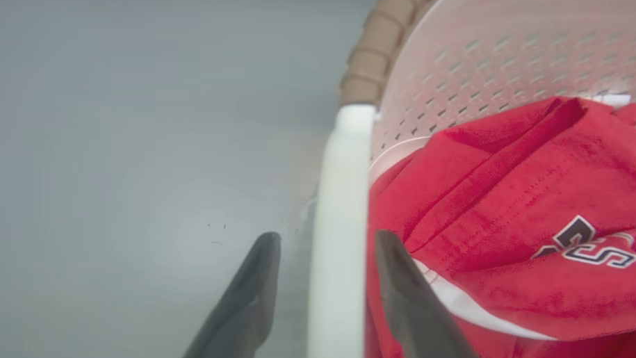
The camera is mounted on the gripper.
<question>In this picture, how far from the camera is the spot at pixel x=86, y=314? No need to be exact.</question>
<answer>About 0.21 m</answer>
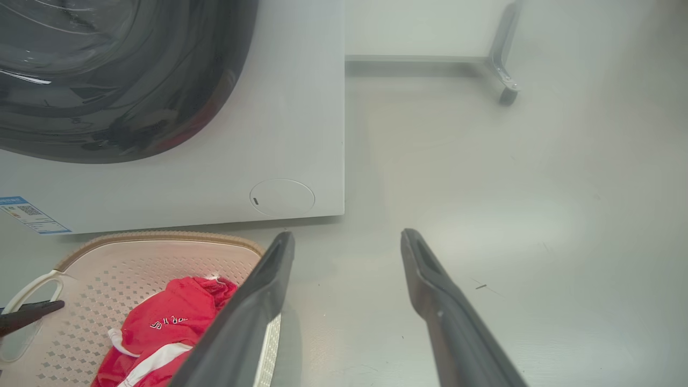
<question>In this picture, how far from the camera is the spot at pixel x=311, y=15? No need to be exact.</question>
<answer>About 0.26 m</answer>
